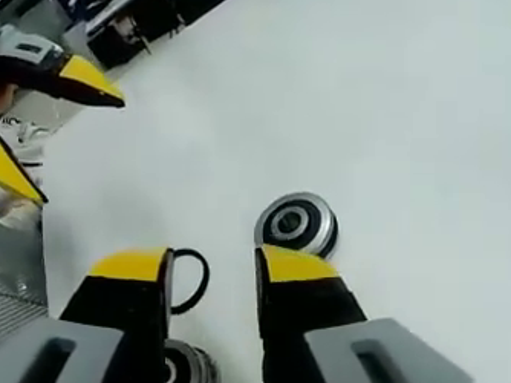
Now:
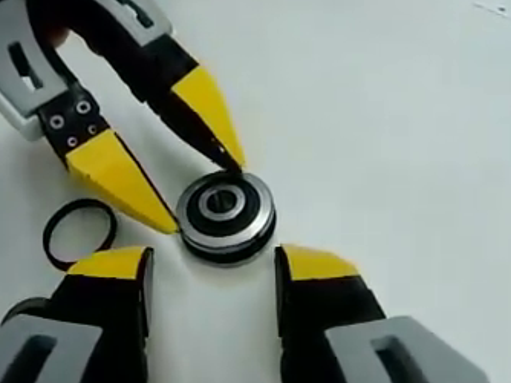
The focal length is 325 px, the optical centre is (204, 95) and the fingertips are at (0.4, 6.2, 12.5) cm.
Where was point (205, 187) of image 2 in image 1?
[274, 213]
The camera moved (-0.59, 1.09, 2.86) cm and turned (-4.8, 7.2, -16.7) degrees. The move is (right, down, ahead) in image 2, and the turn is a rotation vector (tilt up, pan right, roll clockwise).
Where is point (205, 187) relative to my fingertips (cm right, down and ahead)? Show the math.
Match in image 1: (274, 213)
Lens distortion: too large to triangulate
Depth ≈ 13.5 cm
Right of the camera = (x - centre x) × depth / focal length = (205 - 204) × 13.5 / 325 = 0.0 cm
Down from the camera = (y - centre y) × depth / focal length = (187 - 95) × 13.5 / 325 = 3.8 cm
Offset = (right, down, depth) - fingertips = (0.0, 3.8, 13.5) - (0.4, 6.2, 12.5) = (-0.4, -2.4, 1.0) cm
Is that point where the fingertips would close? no
